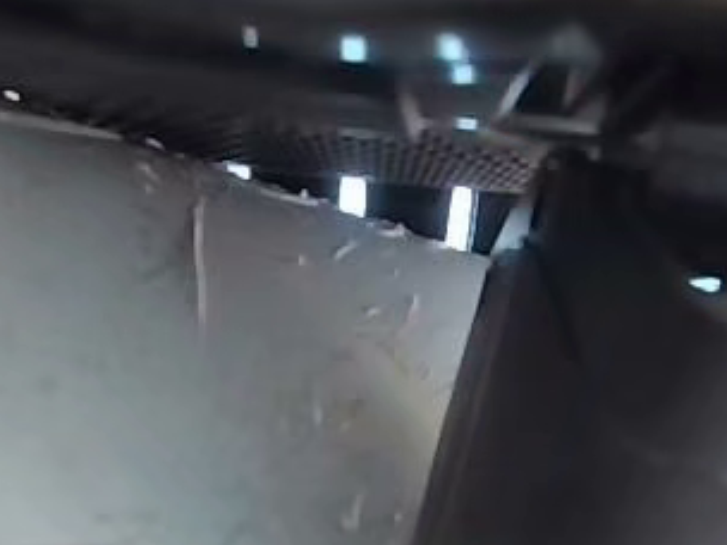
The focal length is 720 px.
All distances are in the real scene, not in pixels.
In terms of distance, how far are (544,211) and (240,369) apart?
1.53 inches

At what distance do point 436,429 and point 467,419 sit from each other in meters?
0.024

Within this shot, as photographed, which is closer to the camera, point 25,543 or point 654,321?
point 654,321

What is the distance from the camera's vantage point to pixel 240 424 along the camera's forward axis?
0.078 m

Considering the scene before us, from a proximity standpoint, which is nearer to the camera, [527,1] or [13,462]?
[527,1]

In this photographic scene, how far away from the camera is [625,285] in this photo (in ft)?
0.160

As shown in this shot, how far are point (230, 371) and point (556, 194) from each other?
0.041 metres

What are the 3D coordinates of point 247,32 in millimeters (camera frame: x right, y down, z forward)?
(-8, -16, 52)

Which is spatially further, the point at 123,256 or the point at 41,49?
the point at 123,256

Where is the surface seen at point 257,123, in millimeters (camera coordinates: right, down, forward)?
(-9, -12, 63)

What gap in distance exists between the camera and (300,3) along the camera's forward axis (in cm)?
5.0

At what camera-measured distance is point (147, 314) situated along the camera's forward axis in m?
0.077

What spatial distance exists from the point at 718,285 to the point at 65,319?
0.060m

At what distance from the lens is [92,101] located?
2.55 inches

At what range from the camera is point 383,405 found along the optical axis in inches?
3.29

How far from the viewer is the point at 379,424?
3.27 inches

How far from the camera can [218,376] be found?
7.8 cm

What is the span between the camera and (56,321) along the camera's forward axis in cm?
7.4

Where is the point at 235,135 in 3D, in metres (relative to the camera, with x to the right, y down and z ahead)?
(-0.012, -0.012, 0.069)
